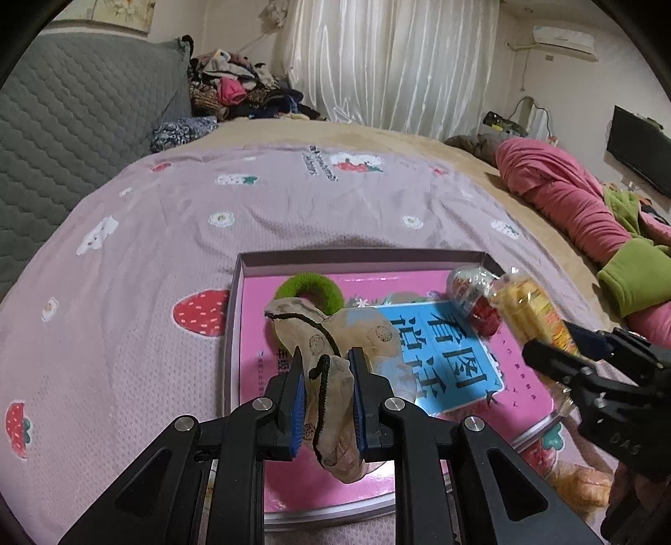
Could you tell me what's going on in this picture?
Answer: Black robotic grippers are reaching over a pink-bottomed tray of assorted items on a bed, with one gripping a crumpled beige fabric and another by a clear-wrapped snack pack.
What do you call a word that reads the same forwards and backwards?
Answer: A palindrome
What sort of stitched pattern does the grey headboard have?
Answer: Quilted zigzag lines
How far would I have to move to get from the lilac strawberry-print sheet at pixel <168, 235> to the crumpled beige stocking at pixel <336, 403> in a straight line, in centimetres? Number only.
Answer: 30.9
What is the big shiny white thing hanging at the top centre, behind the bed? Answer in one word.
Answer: Curtain
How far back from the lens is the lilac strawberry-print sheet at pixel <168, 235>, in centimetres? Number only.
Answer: 28.6
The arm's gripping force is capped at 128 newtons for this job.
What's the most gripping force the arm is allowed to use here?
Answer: It may use at most 128 newtons.
